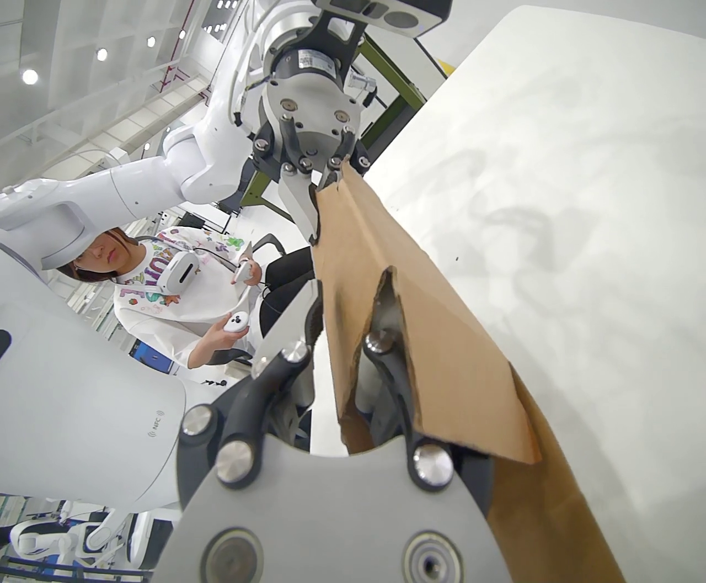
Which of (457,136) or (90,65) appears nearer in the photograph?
(457,136)

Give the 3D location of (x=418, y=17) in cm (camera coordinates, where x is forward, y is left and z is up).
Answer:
(12.4, -3.5, 13.1)

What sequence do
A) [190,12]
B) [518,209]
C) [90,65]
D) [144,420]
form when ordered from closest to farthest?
1. [518,209]
2. [144,420]
3. [90,65]
4. [190,12]

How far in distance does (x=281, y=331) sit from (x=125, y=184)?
1.571 ft

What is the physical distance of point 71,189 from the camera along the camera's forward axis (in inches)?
15.03

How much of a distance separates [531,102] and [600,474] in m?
0.367

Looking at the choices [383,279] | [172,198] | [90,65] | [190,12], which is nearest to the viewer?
[383,279]

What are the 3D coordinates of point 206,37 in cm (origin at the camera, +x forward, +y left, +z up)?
(461.4, 271.2, 450.8)

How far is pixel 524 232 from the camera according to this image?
25.1 centimetres

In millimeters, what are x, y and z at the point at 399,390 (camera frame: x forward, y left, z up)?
(72, -14, -31)

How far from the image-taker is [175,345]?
2.591 ft

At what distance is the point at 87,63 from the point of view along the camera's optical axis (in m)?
3.472

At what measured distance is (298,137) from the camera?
17.8 centimetres

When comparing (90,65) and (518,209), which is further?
(90,65)

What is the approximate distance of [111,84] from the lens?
4.030 meters

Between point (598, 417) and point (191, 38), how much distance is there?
7.136 metres

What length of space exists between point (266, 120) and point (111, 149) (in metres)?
6.054

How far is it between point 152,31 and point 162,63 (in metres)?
0.689

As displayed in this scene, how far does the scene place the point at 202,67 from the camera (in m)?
4.962

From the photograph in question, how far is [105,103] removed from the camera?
4048 millimetres

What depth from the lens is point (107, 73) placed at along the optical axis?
3867 mm

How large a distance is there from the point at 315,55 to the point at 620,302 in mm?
284

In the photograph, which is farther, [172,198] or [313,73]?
[172,198]
